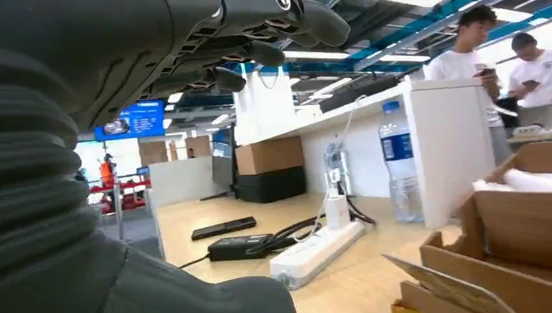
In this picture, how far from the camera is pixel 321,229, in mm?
474

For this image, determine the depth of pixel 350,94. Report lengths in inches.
27.2

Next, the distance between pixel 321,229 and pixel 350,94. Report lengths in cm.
36.8

